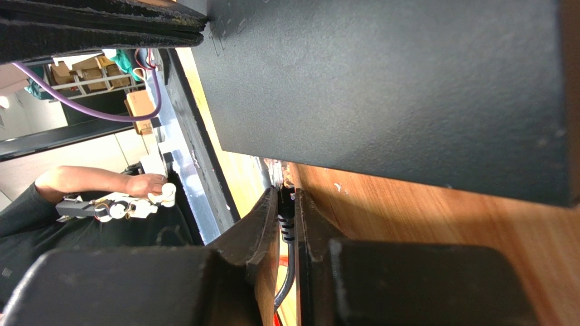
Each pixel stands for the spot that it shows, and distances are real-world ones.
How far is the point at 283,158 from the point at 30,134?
188.26 inches

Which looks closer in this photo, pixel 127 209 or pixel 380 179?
pixel 380 179

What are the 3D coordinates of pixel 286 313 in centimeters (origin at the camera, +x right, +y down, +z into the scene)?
(0.0, 13.9, 26.7)

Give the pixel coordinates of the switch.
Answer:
(381, 88)

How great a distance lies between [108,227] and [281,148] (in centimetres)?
95.4

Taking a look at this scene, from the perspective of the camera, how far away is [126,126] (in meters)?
3.99

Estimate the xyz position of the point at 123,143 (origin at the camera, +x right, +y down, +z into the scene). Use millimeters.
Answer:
(-2195, -253, 3903)

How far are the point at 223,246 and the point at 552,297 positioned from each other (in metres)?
0.07

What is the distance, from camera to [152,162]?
104.6 cm

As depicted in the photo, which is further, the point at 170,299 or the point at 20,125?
the point at 20,125

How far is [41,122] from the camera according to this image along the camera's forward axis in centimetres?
385.2

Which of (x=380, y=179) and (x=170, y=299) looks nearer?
(x=170, y=299)

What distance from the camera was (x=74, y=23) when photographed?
0.09m

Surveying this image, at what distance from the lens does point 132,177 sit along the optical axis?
0.95m

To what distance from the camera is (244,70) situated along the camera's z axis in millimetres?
111

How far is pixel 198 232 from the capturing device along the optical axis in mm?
913

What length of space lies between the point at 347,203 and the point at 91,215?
1.02m

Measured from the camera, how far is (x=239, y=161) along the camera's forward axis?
0.24 m
